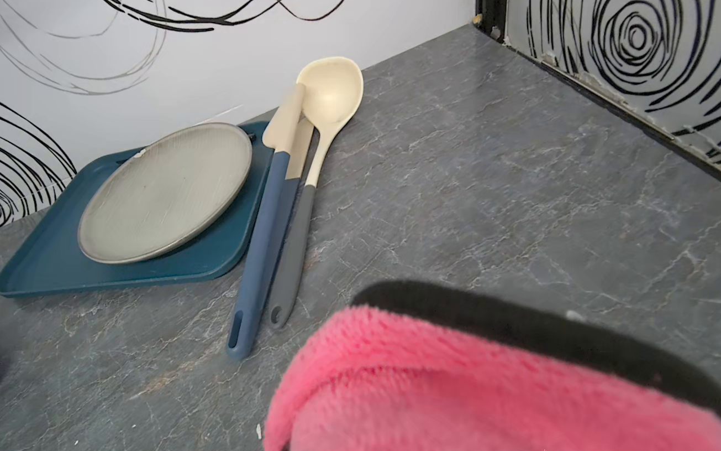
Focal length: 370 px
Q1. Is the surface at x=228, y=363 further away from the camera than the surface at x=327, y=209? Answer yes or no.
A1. No

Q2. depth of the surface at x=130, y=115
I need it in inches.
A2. 19 inches

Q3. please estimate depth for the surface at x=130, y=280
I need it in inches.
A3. 13 inches

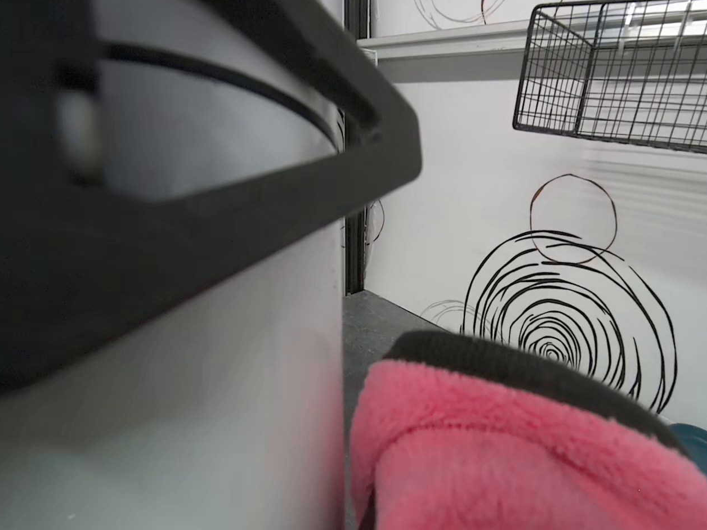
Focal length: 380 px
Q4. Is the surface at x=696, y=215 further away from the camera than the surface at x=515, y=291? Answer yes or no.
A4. No

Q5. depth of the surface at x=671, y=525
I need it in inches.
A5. 2 inches

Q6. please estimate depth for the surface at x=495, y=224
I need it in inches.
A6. 23 inches

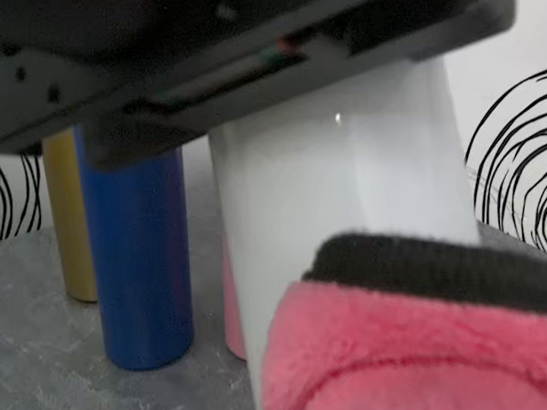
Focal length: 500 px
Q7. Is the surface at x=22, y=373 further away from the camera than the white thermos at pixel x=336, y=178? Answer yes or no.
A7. Yes

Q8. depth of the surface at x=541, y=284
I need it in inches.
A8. 2 inches

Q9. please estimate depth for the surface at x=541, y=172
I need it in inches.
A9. 22 inches

